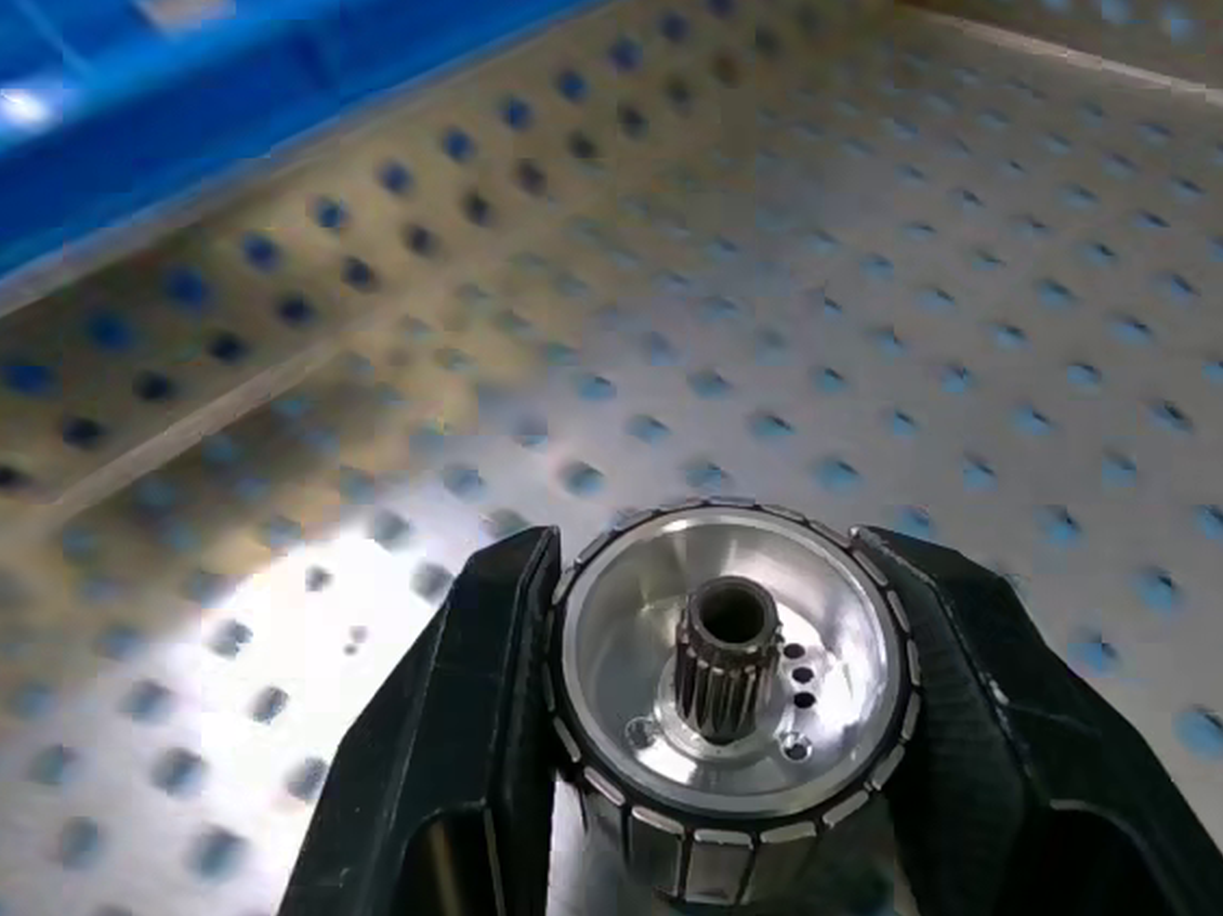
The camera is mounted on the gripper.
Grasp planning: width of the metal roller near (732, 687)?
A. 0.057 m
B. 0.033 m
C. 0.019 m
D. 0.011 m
B.

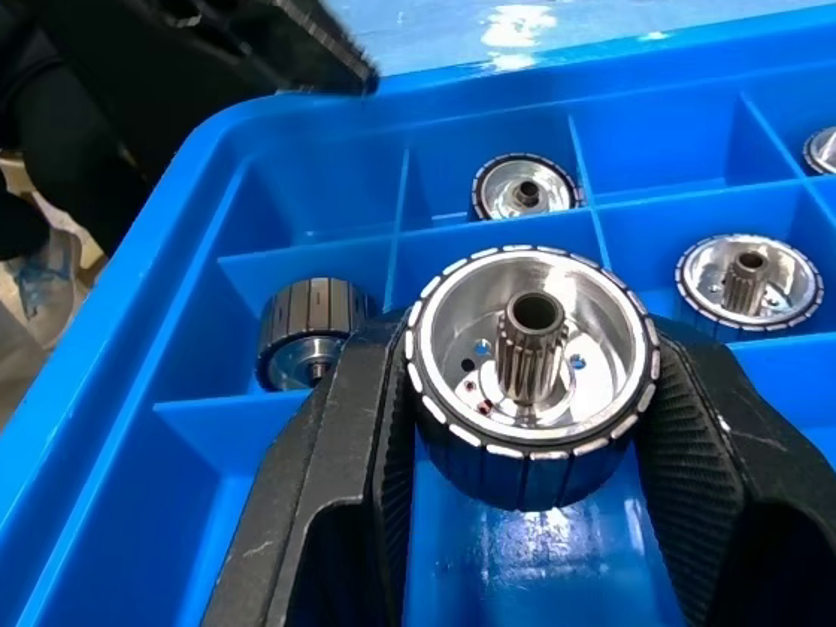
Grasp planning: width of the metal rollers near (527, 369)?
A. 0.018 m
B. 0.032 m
B.

